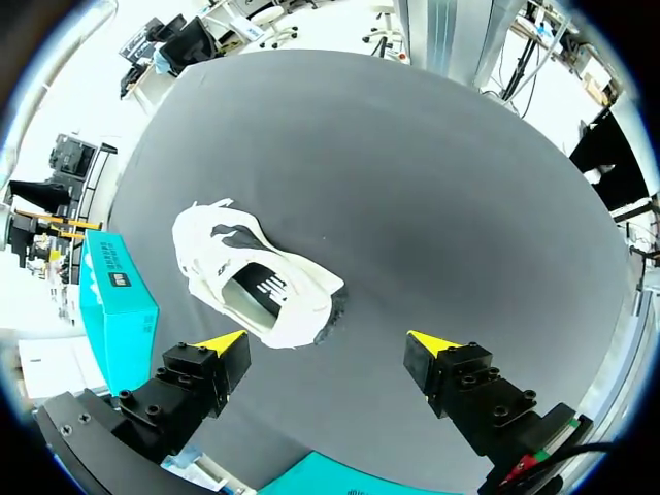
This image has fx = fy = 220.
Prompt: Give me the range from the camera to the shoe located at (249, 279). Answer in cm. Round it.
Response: 25 cm.

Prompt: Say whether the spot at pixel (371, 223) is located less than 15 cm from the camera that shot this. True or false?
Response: False.

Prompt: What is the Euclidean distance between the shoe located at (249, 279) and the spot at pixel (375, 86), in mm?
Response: 352 mm.

